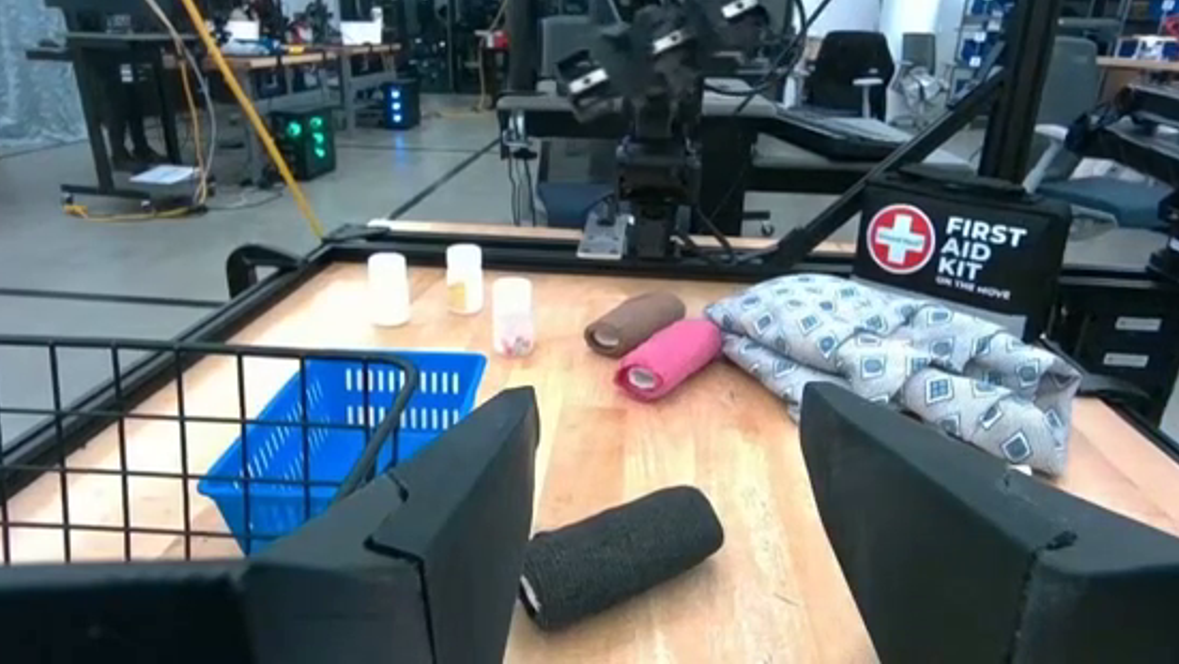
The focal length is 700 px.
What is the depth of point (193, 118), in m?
4.005
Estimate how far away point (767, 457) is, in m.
0.448
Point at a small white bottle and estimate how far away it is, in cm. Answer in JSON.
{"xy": [465, 253], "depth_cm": 64.9}
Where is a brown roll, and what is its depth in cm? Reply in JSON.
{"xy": [613, 335], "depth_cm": 57.3}
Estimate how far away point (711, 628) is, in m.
0.317
